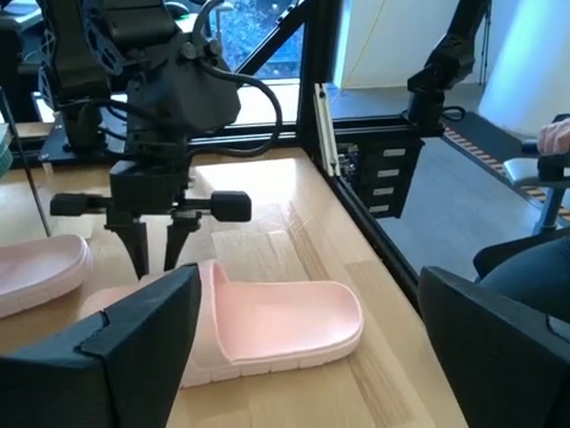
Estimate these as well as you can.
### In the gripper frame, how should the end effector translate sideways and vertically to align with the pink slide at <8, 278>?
The gripper should go 280 millimeters left and 132 millimeters down.

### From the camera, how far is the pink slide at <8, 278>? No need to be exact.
It's 381 millimeters away.

